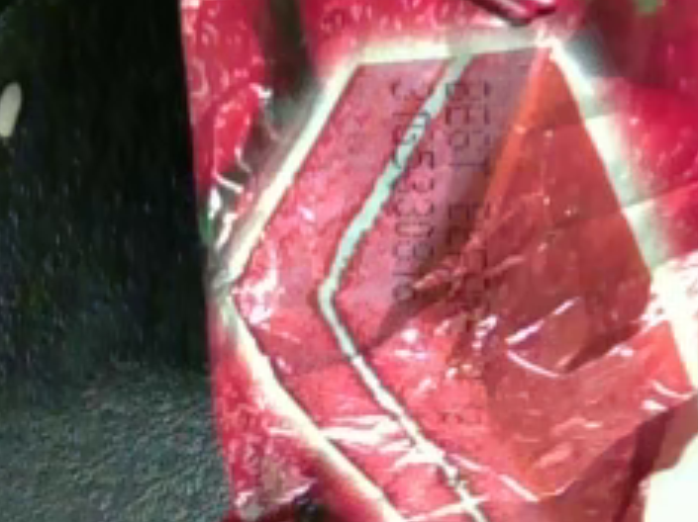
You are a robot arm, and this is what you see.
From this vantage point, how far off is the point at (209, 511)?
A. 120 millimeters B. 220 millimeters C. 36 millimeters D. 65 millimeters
A
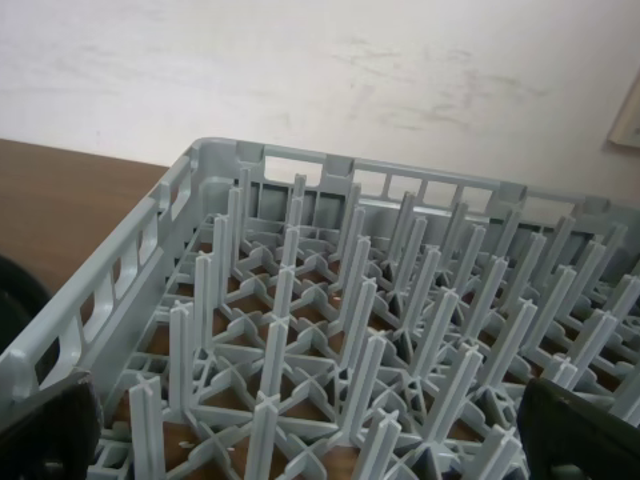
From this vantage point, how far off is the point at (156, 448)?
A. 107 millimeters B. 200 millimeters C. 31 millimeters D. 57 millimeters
B
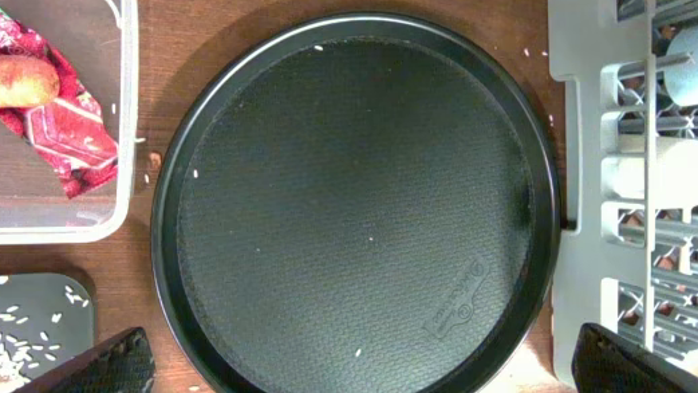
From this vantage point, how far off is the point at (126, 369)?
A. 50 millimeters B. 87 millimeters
B
